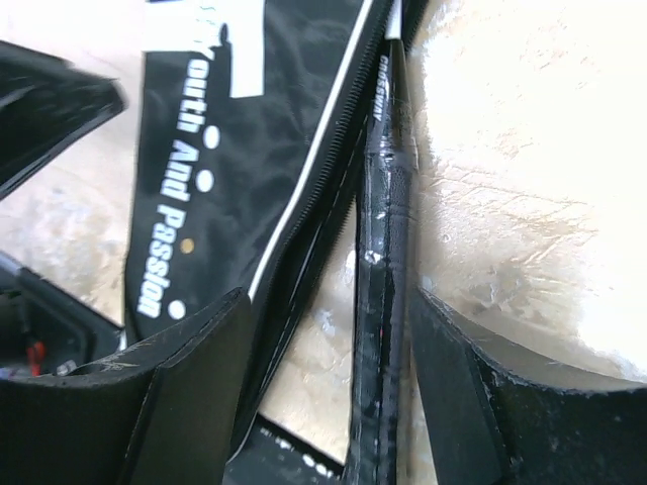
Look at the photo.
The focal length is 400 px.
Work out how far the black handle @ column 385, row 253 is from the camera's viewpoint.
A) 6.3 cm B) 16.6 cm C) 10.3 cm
B) 16.6 cm
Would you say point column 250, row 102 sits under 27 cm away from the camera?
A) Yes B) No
A) Yes
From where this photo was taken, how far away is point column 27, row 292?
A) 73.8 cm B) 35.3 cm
B) 35.3 cm
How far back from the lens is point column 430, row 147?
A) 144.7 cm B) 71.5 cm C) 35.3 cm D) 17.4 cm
D) 17.4 cm
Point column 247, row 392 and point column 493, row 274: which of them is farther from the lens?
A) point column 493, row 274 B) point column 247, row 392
B) point column 247, row 392
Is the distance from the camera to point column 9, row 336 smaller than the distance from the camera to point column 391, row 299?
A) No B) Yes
A) No
